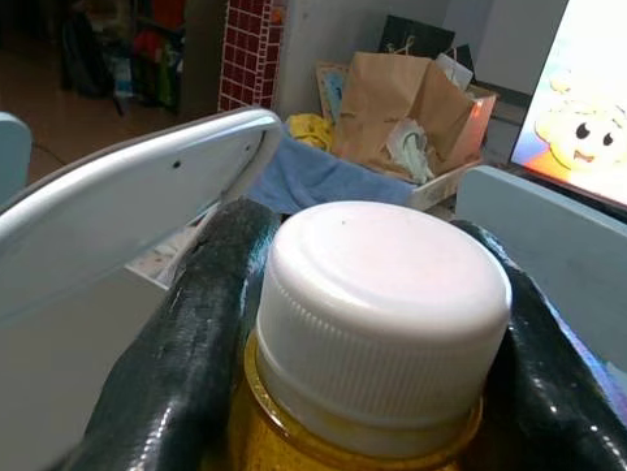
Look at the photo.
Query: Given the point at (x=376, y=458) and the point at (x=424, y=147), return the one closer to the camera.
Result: The point at (x=376, y=458)
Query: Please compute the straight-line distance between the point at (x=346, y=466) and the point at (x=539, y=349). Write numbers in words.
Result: Three centimetres
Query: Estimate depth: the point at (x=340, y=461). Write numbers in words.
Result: Six centimetres
